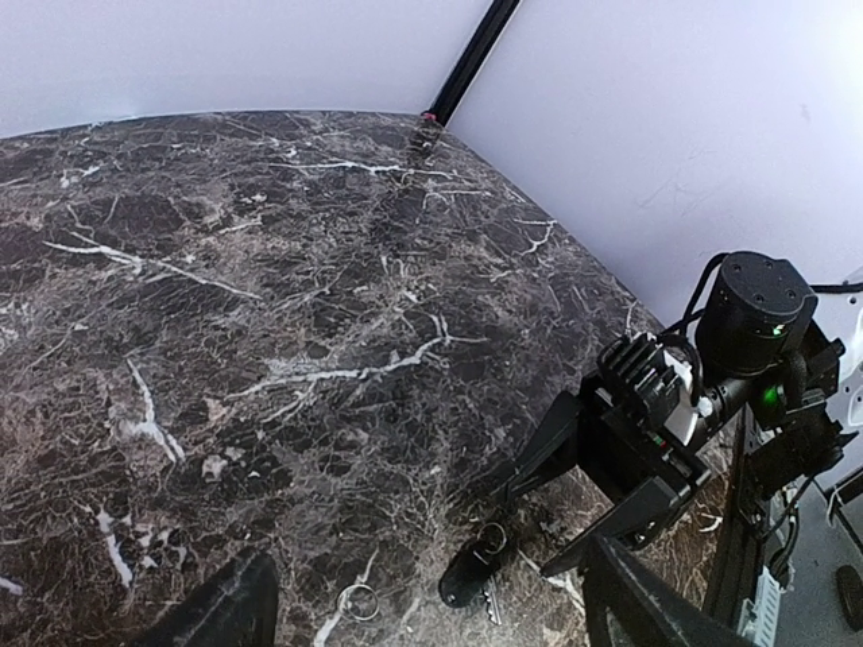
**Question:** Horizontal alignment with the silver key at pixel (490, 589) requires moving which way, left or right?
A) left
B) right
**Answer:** B

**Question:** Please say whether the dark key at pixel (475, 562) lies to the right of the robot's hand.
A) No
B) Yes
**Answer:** B

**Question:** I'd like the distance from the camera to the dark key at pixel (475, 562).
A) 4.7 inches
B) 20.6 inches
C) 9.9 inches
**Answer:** C

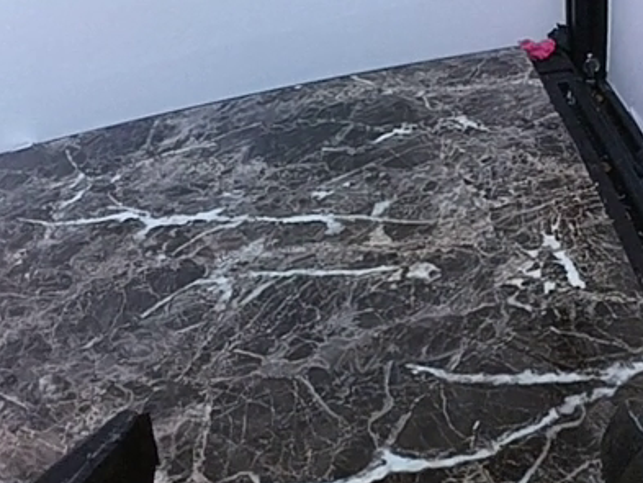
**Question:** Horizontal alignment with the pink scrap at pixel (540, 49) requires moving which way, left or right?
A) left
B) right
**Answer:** B

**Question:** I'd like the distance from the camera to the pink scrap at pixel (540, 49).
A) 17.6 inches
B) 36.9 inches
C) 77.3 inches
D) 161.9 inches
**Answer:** A

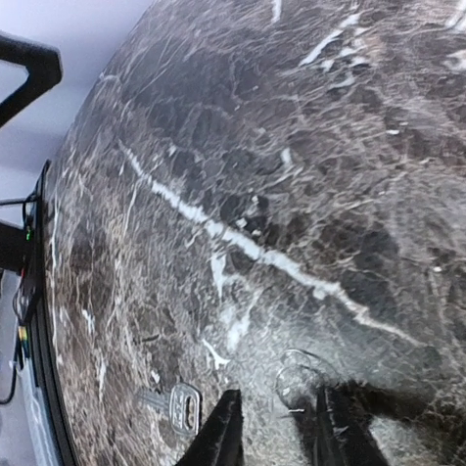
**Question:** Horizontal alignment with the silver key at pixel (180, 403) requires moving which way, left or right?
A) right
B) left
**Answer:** B

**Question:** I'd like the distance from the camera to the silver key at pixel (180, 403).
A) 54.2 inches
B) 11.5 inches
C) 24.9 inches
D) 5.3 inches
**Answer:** D

